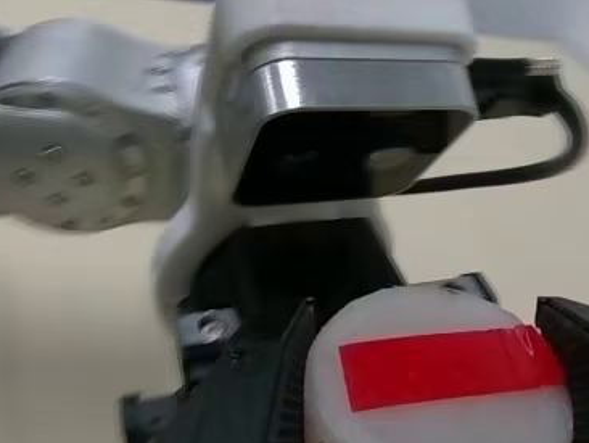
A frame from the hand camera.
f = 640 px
the red label strip at 432,368 longest dimension (centimetres): 3.0
depth to the red label strip at 432,368 (centimetres): 8.9
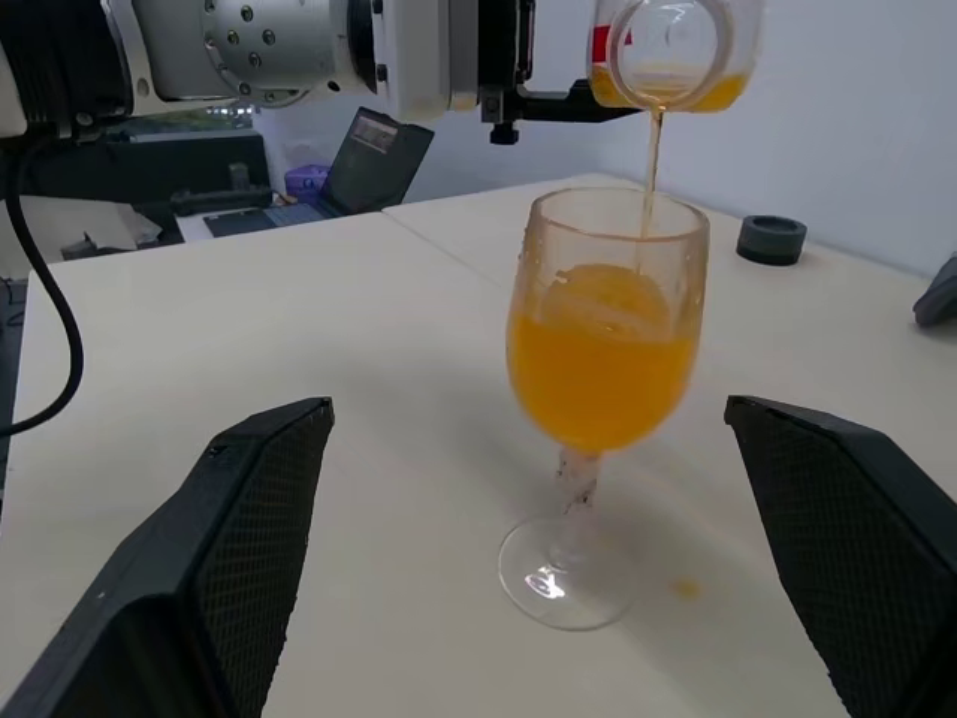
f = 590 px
depth to the drink at 603,352 (centimetres): 19.5
